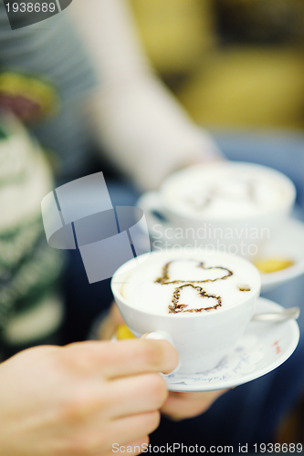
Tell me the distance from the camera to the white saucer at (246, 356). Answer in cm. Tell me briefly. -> Maybe 37.1 cm.
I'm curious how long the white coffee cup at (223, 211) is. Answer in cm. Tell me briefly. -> 13.3 cm.
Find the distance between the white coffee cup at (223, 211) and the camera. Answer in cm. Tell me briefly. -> Maybe 46.7 cm.
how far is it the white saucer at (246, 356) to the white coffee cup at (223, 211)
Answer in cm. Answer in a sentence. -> I get 13.9 cm.
